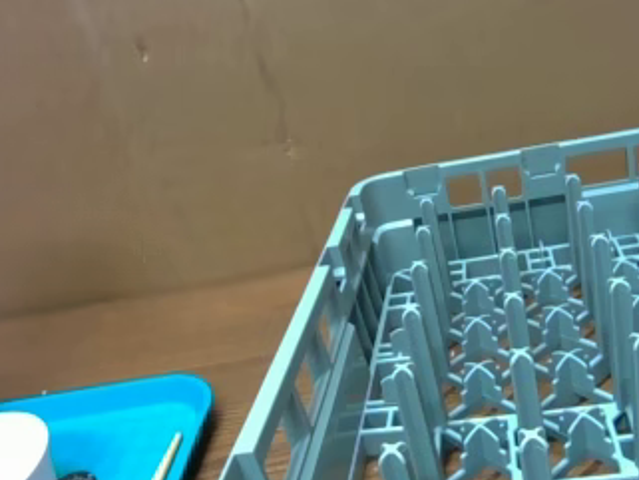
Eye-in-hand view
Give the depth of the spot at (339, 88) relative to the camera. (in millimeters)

575 millimeters

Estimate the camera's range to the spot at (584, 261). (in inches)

17.4 inches

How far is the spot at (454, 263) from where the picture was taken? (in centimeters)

52.4 centimeters

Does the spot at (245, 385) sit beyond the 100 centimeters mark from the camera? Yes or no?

No

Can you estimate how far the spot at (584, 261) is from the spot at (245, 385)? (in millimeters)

263 millimeters

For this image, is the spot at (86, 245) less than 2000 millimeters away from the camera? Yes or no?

Yes

